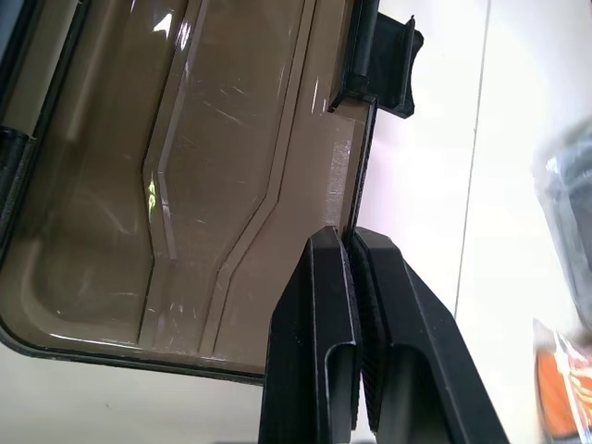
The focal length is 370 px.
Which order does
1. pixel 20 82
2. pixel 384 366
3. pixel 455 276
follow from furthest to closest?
pixel 455 276, pixel 20 82, pixel 384 366

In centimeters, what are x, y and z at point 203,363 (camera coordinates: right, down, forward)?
(-2.5, 4.0, 10.4)

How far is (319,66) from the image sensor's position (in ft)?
0.41

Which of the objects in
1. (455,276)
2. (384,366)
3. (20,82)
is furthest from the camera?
(455,276)

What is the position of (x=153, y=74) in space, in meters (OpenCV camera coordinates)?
(-0.044, -0.047, 0.115)

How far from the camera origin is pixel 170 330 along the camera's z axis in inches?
4.08

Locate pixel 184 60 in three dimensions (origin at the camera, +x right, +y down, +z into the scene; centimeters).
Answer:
(-3.5, -5.3, 11.8)

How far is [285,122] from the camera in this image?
0.12 m

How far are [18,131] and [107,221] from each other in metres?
0.03

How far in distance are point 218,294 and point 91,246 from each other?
39 mm

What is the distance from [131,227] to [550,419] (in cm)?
31.2

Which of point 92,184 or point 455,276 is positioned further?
point 455,276

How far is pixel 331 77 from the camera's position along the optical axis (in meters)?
0.12

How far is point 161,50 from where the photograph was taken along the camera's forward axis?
4.62 inches

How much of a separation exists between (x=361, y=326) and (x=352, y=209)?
51 millimetres

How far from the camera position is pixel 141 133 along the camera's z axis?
0.11 meters

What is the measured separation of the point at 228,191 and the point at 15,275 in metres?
0.06

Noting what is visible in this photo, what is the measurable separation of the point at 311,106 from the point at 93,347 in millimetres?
96

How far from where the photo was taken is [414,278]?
72 millimetres

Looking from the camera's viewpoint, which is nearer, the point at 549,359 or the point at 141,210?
the point at 141,210

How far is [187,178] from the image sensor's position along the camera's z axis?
11.1 centimetres

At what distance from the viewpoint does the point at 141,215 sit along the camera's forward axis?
107mm

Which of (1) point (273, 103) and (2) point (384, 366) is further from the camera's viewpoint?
(1) point (273, 103)
